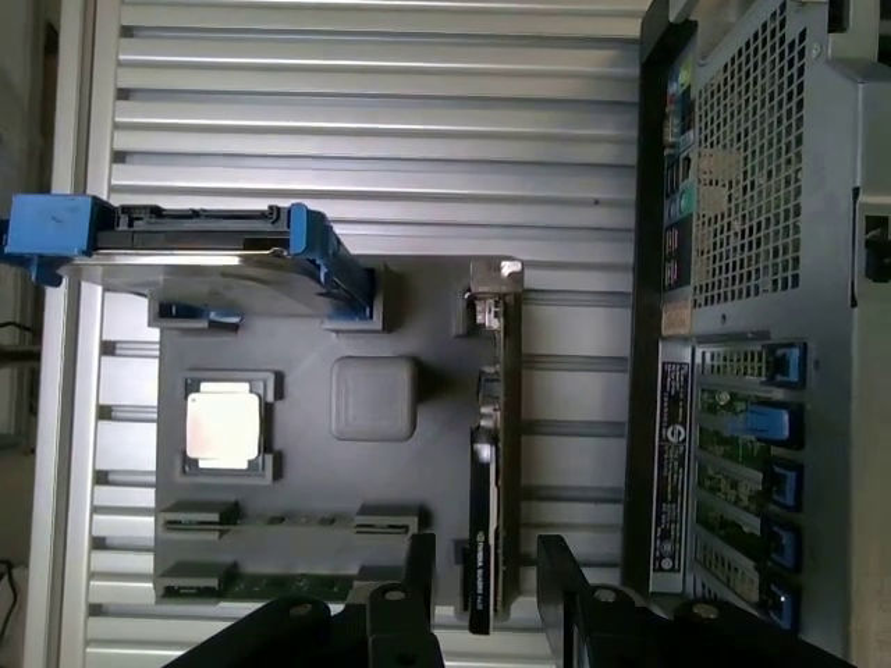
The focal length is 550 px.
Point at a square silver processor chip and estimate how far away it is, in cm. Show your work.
Location: (224, 434)
Edges: (224, 383), (224, 468)
Size in pixels = 468 - 383 = 85 px
Actual size ≈ 4.8 cm
Depth = focal length · actual size / size in pixels = 550 · 4.8 / 85 = 31.1 cm
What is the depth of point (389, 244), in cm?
33.6
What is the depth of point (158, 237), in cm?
17.9
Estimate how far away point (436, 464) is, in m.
0.323
